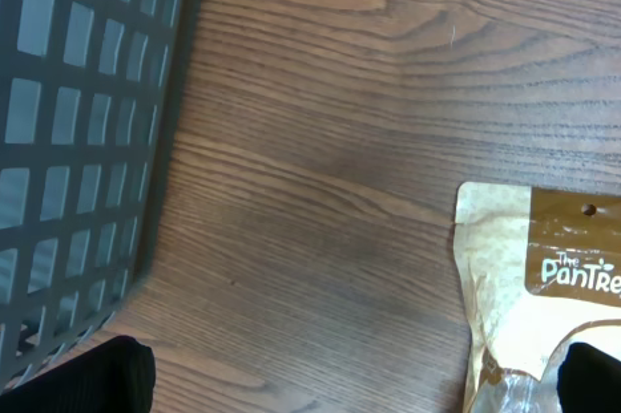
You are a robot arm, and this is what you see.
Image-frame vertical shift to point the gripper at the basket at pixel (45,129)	Up.
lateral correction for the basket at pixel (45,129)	Left.
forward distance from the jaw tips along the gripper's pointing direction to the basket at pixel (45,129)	11 cm.
